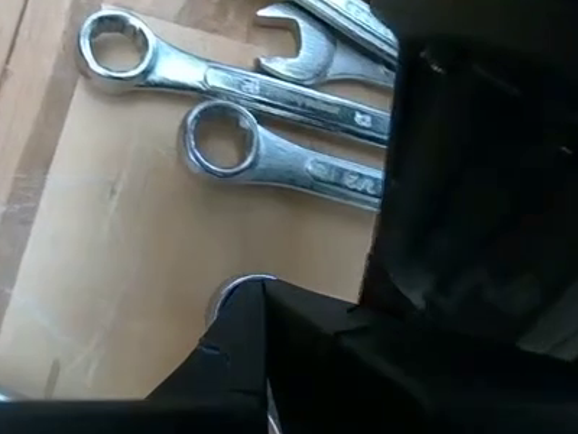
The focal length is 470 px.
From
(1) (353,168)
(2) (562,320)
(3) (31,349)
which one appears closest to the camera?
(2) (562,320)

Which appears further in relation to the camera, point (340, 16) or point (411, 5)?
point (340, 16)

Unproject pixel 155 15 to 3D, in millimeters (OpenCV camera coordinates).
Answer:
(-30, -45, 103)

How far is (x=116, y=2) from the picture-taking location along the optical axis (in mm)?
100

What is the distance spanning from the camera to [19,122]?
9.0 centimetres

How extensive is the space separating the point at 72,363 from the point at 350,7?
0.100 m

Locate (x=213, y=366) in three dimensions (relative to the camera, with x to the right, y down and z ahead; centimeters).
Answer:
(-1.1, 2.1, 6.5)

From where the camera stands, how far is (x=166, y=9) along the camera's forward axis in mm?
104

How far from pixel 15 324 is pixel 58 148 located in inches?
1.45

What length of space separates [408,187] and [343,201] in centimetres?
3.7

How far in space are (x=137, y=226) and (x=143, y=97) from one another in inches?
1.12

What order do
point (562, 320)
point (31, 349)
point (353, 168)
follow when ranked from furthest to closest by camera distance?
1. point (353, 168)
2. point (31, 349)
3. point (562, 320)

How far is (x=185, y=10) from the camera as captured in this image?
10.6 cm

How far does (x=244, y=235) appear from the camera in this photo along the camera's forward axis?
10.3 cm

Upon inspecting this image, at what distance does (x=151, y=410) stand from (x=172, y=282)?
0.215ft

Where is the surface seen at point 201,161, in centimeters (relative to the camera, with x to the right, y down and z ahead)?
(-1.9, -1.2, 9.9)

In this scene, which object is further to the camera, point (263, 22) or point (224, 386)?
point (263, 22)

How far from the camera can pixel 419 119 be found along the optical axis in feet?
0.226

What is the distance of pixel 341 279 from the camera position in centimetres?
10.7

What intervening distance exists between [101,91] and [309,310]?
63mm

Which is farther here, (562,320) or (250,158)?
(250,158)

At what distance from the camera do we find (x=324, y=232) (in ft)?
0.355

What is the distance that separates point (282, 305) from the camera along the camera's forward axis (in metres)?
0.088
